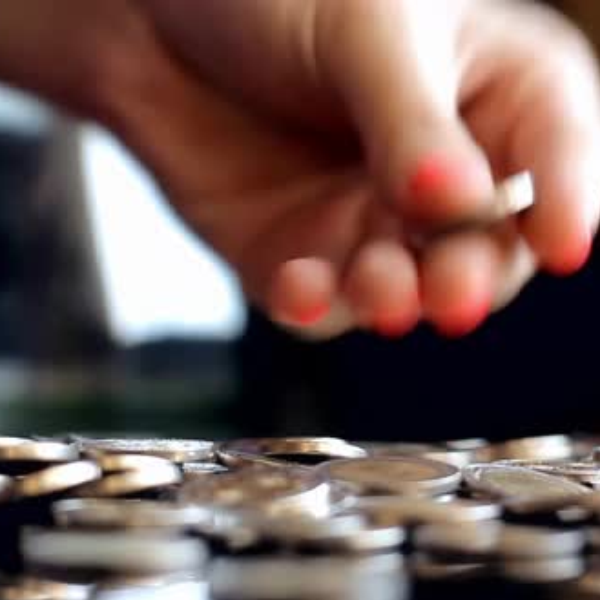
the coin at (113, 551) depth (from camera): 29.3 cm
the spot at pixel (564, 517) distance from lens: 32.3 cm
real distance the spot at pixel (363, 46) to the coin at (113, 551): 14.2 cm
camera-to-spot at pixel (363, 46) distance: 40.4 cm
